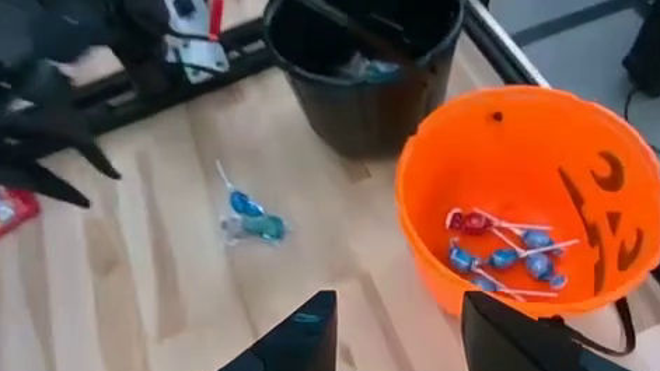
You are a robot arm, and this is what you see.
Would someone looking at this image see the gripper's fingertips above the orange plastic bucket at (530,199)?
No
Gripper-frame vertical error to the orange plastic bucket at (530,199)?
6.1 cm down
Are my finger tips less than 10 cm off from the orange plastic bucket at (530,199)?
No
